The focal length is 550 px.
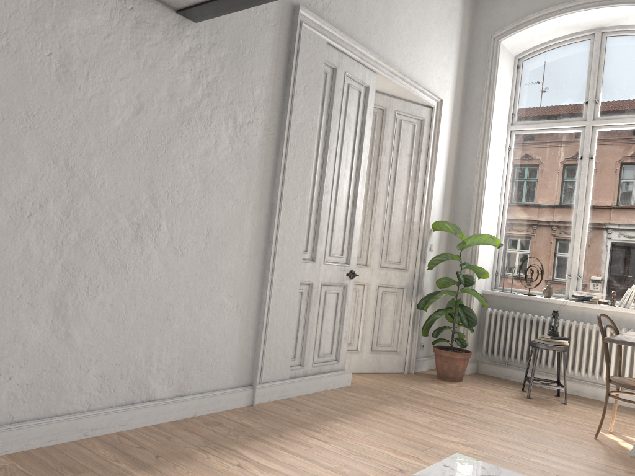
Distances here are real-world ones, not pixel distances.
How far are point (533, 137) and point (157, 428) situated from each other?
5177 millimetres

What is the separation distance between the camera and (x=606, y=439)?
4089mm

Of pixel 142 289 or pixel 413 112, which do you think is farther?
pixel 413 112

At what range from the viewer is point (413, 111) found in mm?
5700

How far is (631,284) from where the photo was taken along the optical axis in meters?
5.60

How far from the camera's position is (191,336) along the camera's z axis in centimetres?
351

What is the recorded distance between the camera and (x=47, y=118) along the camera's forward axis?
2.71m

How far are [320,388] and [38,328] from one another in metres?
2.43

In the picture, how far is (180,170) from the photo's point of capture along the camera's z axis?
3349mm

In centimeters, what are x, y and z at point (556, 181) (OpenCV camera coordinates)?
(267, -68, 615)

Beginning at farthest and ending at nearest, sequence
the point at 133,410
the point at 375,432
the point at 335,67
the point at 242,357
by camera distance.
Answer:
the point at 335,67
the point at 242,357
the point at 375,432
the point at 133,410

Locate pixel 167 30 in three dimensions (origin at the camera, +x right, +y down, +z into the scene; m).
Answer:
(-0.88, -1.24, 3.21)

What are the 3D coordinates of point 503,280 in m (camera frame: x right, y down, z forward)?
(2.12, 0.43, 6.26)

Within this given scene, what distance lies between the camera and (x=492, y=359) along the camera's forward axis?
243 inches

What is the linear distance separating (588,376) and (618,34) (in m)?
3.62

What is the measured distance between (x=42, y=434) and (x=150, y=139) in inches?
65.8

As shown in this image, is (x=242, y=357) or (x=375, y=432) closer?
(x=375, y=432)

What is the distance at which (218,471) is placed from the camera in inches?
107

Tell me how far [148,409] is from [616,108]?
17.9 feet

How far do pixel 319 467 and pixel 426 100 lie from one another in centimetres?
397

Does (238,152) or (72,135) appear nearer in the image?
(72,135)

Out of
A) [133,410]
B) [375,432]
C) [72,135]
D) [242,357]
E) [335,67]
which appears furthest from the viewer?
[335,67]

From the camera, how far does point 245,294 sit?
3.86m
